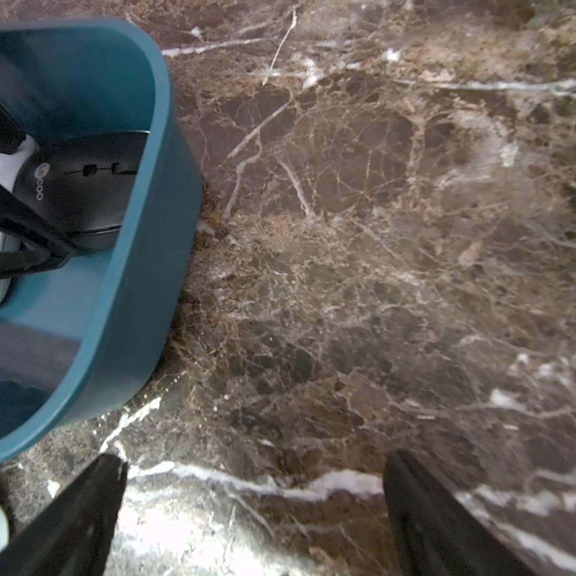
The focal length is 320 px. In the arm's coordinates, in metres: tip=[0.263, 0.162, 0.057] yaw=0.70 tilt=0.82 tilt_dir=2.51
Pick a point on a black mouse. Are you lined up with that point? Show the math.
Black mouse: at (74, 183)
Where the gripper would land if it went straight down: (277, 452)
Gap right in the picture ≈ -0.107 m
Gap up in the picture ≈ 0.126 m
Picture right, in the arm's axes = (cos(yaw), sin(yaw)) = (cos(0.70), sin(0.70)) = (0.765, 0.644)
Picture up, in the arm's axes = (-sin(yaw), cos(yaw)) = (-0.644, 0.765)
Move = gap right × picture right + gap up × picture up = -0.107 × (0.765, 0.644) + 0.126 × (-0.644, 0.765) = (-0.163, 0.027) m
Goal = tip + move = (0.263, 0.162) + (-0.163, 0.027) = (0.100, 0.189) m
Distance to move = √((-0.163)² + 0.027²) = 0.165 m
Lined up (within 0.02 m)? 0.165 ≥ 0.02, so no
